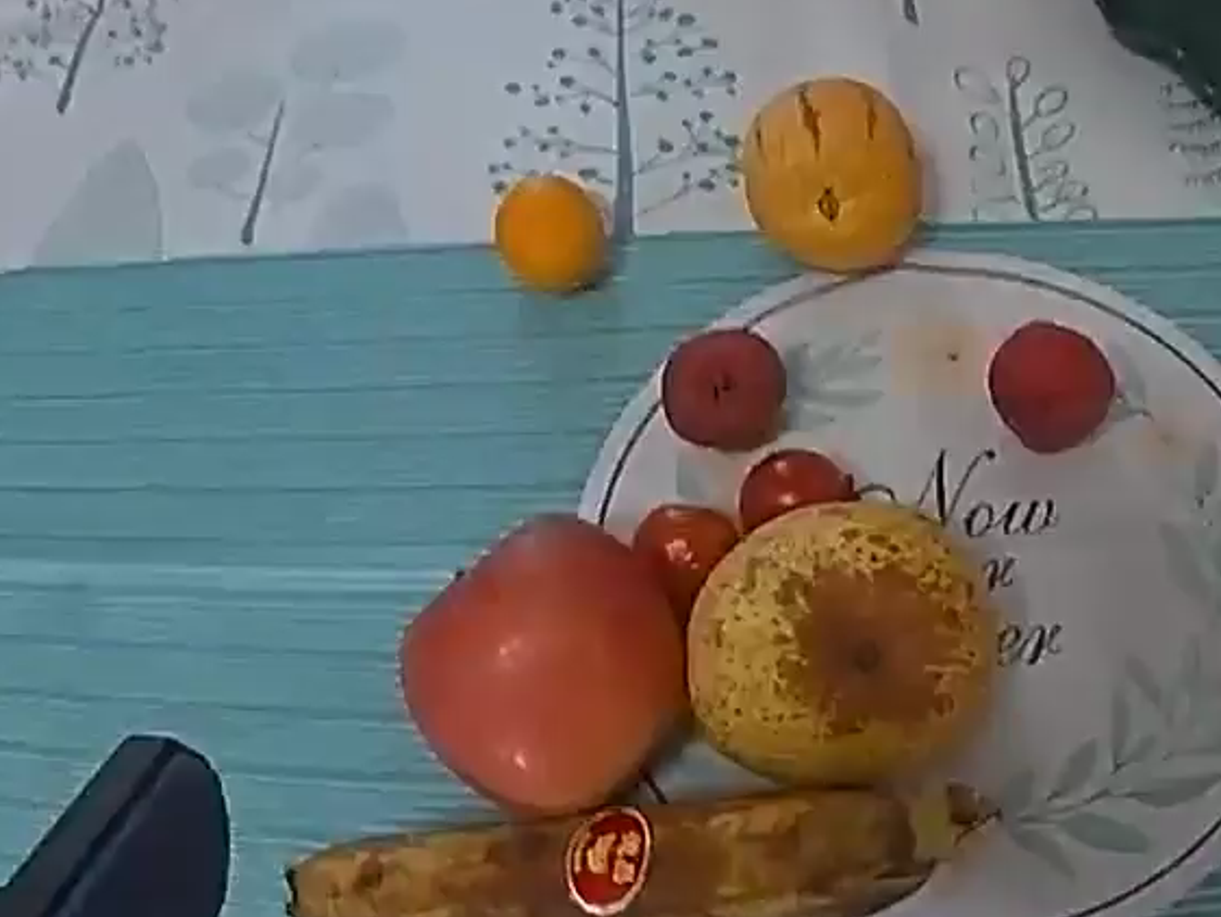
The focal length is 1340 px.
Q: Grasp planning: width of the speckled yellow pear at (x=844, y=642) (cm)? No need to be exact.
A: 7
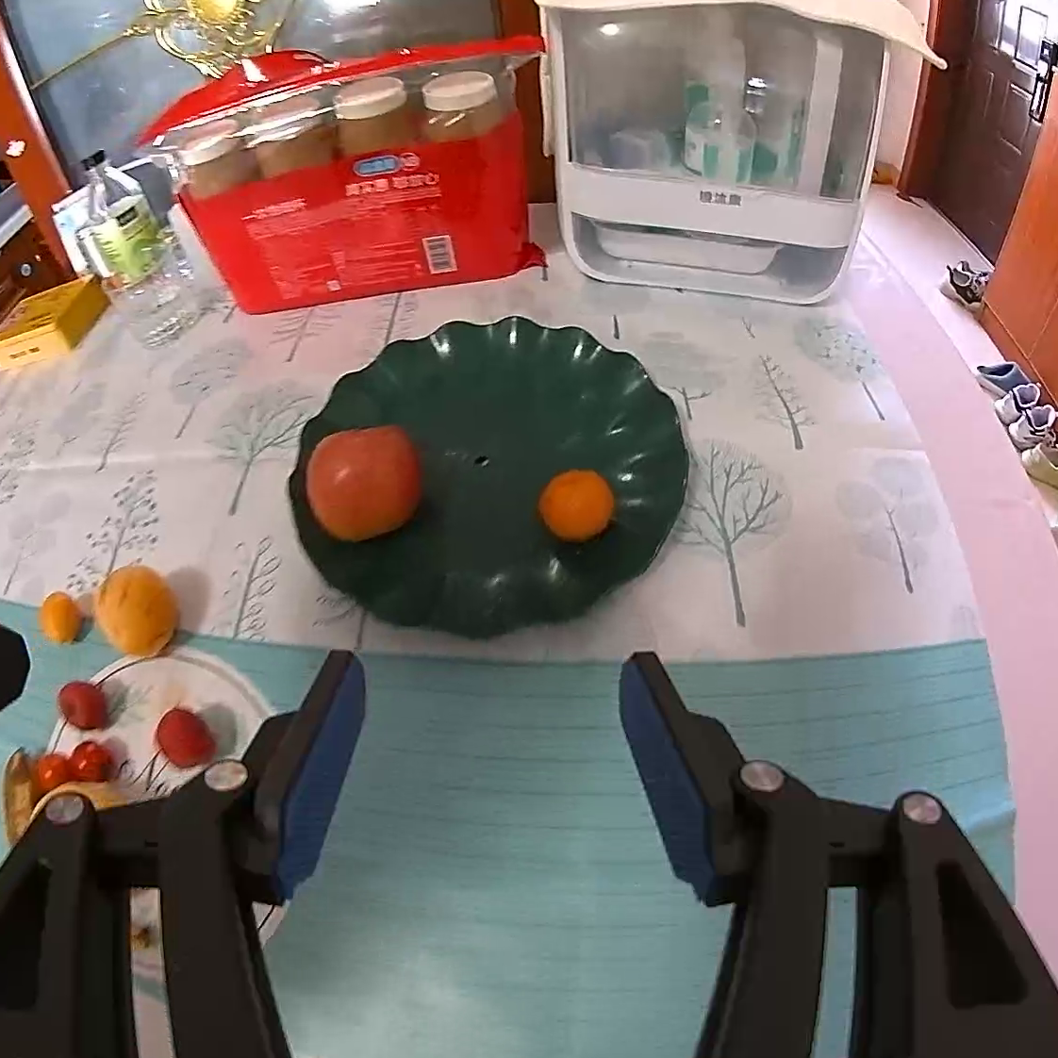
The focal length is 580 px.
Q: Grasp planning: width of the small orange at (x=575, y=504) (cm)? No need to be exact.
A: 4
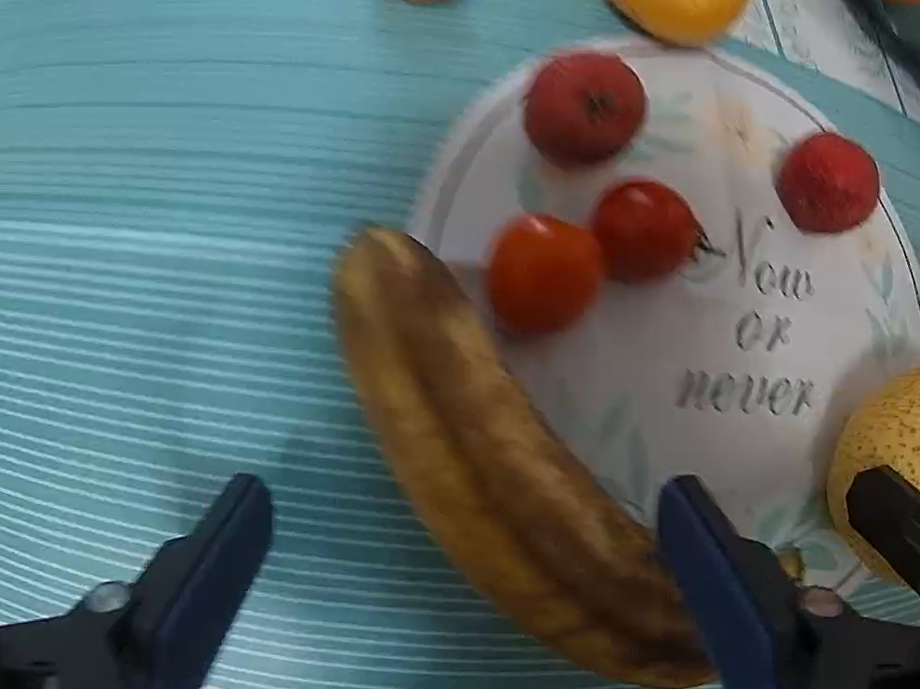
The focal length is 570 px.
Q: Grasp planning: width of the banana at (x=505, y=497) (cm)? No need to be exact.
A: 3
